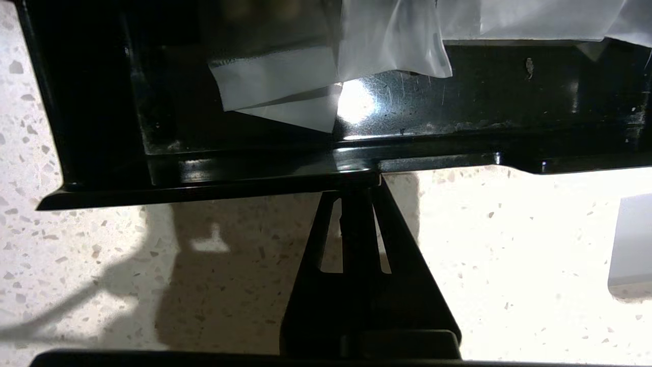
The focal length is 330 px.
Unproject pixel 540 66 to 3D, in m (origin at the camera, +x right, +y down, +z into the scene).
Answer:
(0.086, -0.049, 0.131)

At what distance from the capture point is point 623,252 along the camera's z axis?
0.553ft

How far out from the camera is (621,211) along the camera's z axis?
6.41 inches

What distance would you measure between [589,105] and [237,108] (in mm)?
145

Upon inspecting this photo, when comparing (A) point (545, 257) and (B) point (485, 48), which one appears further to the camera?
(A) point (545, 257)

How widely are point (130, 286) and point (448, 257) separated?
5.86 inches

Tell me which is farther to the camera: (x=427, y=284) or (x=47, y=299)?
(x=47, y=299)

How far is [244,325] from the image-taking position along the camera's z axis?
0.521ft

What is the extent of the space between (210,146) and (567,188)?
0.538 feet

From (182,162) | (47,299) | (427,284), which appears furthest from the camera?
(47,299)

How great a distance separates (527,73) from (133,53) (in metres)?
0.15

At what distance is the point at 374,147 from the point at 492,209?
2.73 inches

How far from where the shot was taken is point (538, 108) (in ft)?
0.45

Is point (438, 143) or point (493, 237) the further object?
point (493, 237)

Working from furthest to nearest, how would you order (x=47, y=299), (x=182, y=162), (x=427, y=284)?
(x=47, y=299), (x=182, y=162), (x=427, y=284)

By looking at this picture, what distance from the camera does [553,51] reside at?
0.426ft

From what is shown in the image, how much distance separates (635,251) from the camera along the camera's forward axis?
6.66 inches

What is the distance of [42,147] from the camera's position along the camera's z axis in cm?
13.0

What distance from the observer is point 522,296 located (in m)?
0.17

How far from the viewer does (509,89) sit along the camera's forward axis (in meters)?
0.13

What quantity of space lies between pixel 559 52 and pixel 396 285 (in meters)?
0.12

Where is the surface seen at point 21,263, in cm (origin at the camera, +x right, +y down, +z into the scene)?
(-13.1, 3.3, 14.1)

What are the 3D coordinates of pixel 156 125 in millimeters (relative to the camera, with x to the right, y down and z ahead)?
(-64, -23, 124)
